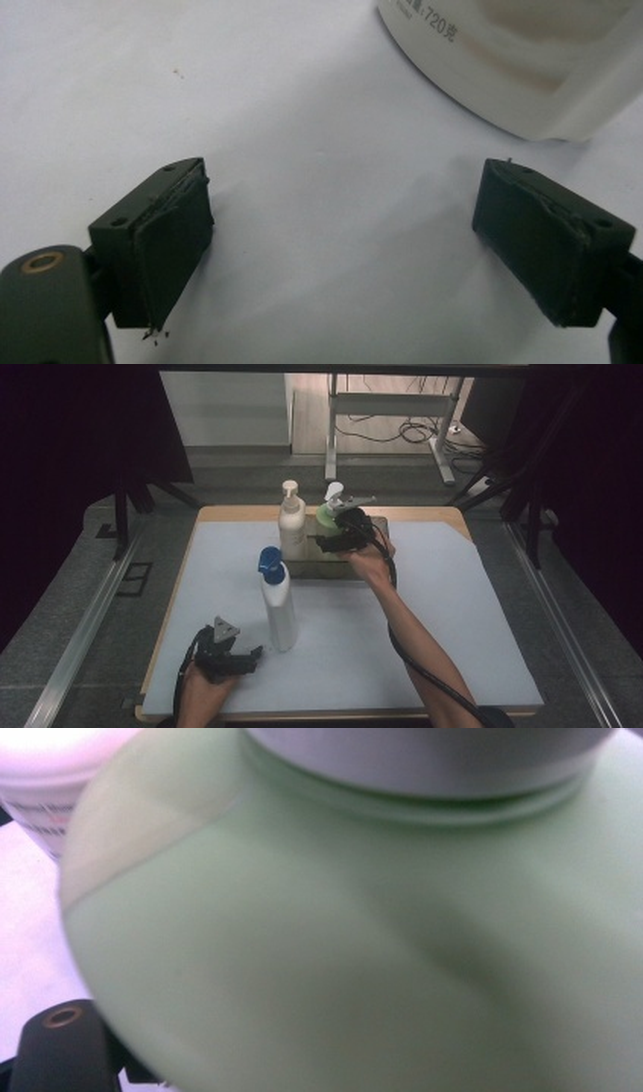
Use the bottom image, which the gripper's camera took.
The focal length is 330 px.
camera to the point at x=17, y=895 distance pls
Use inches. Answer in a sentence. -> In camera coordinates, the point at x=17, y=895 has a depth of 10.5 inches.
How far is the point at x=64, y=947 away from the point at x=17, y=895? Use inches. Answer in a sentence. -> A straight line from the point at x=64, y=947 to the point at x=17, y=895 would be 3.0 inches long.
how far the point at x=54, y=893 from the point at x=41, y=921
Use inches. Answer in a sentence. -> The distance separating the point at x=54, y=893 and the point at x=41, y=921 is roughly 0.9 inches.
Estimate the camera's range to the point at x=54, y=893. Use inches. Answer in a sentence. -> From the viewpoint of this photo, the point at x=54, y=893 is 10.3 inches away.
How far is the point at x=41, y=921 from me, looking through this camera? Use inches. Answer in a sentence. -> Looking through the camera, the point at x=41, y=921 is about 9.9 inches away.
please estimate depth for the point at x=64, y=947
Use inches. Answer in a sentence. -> The camera is separated from the point at x=64, y=947 by 9.5 inches.
